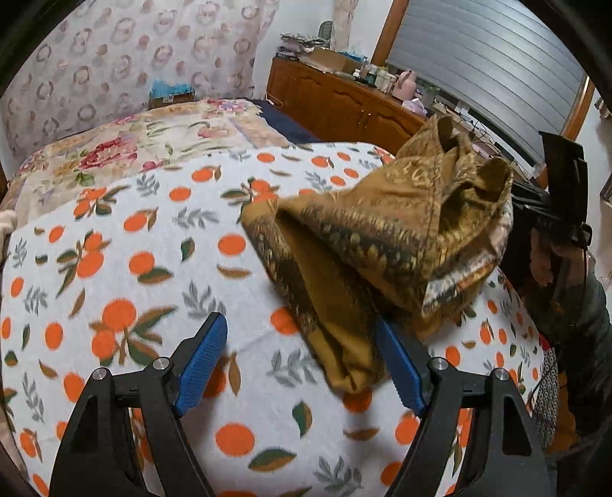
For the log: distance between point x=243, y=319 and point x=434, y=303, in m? 0.115
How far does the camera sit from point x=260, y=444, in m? 0.099
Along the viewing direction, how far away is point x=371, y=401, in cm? 12.8
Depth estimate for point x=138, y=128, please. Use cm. 72.4
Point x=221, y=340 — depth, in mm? 112
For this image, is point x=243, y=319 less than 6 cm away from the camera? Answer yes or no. no
